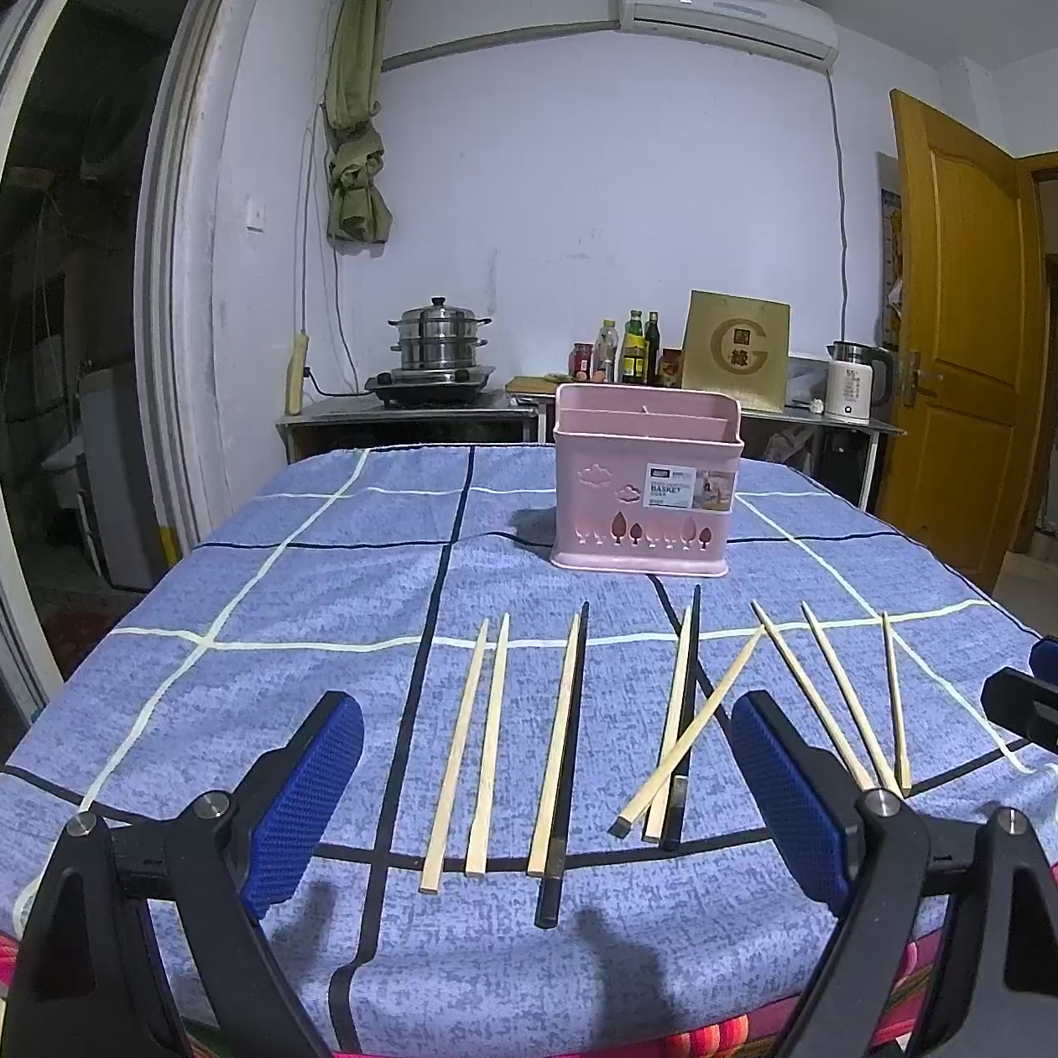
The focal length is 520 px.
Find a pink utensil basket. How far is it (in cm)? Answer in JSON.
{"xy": [645, 461], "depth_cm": 37.7}
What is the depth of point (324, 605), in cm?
34.5
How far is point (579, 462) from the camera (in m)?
0.385
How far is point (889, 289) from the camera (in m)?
1.475
